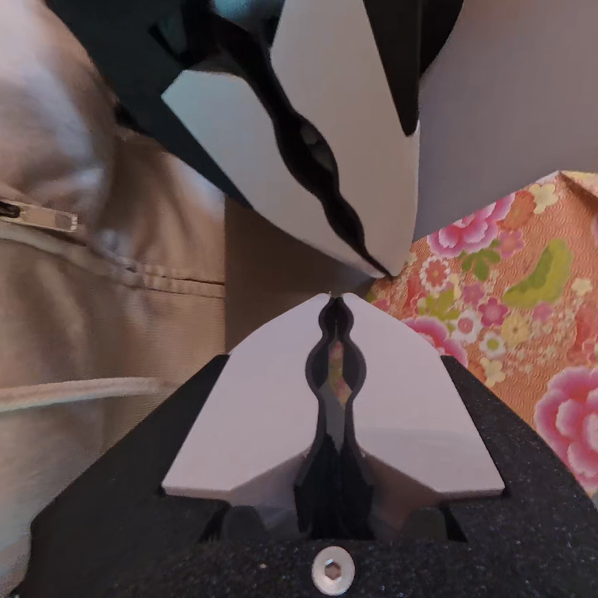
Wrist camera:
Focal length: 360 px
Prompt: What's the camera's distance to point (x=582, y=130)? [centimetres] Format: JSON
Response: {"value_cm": 10.5}

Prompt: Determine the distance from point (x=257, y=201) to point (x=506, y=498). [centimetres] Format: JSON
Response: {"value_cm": 11.0}

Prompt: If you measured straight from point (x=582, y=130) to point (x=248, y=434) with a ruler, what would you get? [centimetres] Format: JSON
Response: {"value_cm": 12.9}

